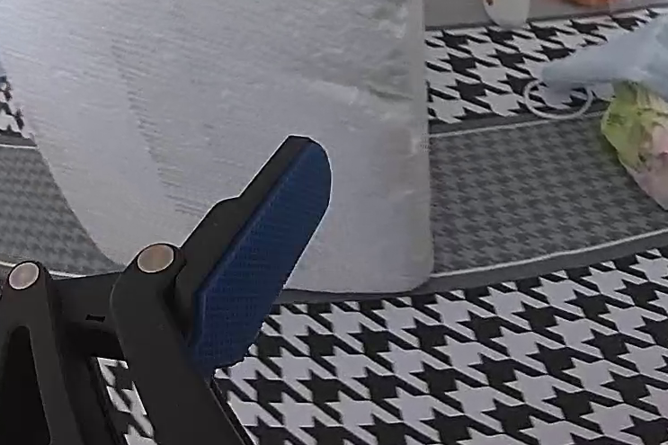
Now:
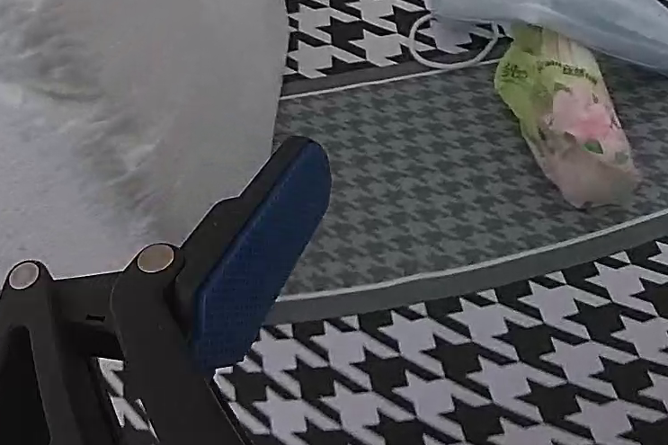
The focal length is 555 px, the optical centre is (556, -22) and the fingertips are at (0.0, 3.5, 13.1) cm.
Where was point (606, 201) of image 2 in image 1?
out of view
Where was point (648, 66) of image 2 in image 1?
out of view
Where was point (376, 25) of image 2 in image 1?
[494, 87]
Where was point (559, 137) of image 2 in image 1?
[655, 158]
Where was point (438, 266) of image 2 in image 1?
[571, 247]
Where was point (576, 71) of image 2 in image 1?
[665, 115]
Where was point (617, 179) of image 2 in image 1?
out of view
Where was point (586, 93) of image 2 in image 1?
out of view
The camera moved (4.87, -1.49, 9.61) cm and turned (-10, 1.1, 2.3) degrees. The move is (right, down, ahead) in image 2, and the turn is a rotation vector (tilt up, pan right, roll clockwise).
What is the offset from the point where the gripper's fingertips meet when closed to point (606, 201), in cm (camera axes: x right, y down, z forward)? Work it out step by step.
In image 1: out of view, so can't triangulate
Depth ≈ 19.5 cm
Right of the camera ≈ 1.9 cm
Down from the camera ≈ 8.3 cm
From the fingertips = (right, down, depth) − fingertips = (1.9, 8.3, 19.5) − (0.0, 3.5, 13.1) = (1.9, 4.8, 6.4) cm
Between the fingers? no
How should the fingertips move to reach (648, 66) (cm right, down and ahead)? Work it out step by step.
In image 1: out of view, so can't triangulate
Depth ≈ 24.0 cm
Right of the camera = (x − centre x) × depth / focal length = (648 − 556) × 24.0 / 555 = 4.0 cm
Down from the camera = (y − centre y) × depth / focal length = (66 − (-22)) × 24.0 / 555 = 3.8 cm
From the fingertips = (right, down, depth) − fingertips = (4.0, 3.8, 24.0) − (0.0, 3.5, 13.1) = (4.0, 0.3, 10.9) cm
Between the fingers? no
